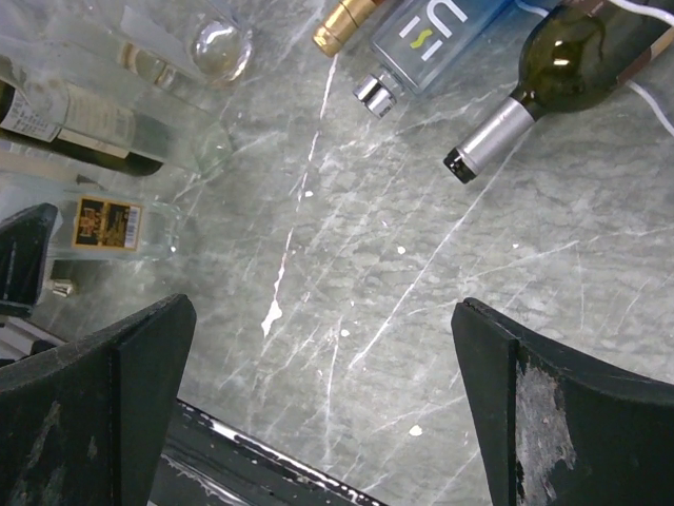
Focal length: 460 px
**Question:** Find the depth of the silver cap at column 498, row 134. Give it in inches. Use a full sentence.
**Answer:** Relative to the camera, the silver cap at column 498, row 134 sits at a depth of 13.3 in.

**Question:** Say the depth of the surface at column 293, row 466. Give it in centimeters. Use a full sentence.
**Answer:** The surface at column 293, row 466 lies at roughly 44.5 cm from the camera.

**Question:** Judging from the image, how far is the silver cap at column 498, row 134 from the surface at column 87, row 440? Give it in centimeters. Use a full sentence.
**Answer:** The segment joining the silver cap at column 498, row 134 and the surface at column 87, row 440 has a length of 32.7 cm.

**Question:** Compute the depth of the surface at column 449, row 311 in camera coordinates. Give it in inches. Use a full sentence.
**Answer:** The surface at column 449, row 311 lies at roughly 15.6 in from the camera.

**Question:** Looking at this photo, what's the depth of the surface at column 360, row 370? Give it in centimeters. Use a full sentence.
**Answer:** The depth of the surface at column 360, row 370 is 42.5 cm.

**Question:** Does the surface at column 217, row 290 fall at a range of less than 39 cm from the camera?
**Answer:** No

